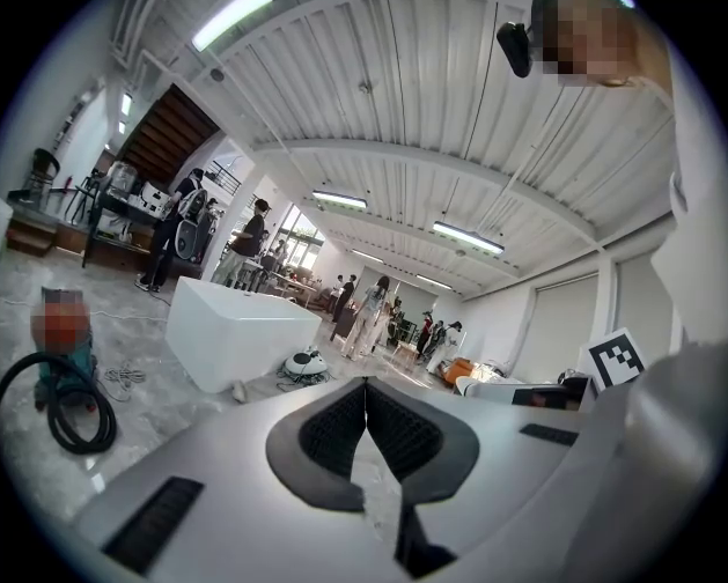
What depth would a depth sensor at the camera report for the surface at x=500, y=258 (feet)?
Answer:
10.0ft.
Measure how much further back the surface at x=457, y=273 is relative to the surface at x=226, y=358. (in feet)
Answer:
12.8ft.
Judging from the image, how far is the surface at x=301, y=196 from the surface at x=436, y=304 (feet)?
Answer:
16.3ft.
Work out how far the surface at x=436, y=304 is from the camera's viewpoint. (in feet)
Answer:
16.7ft.
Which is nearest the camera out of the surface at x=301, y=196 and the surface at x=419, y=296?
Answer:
The surface at x=301, y=196.
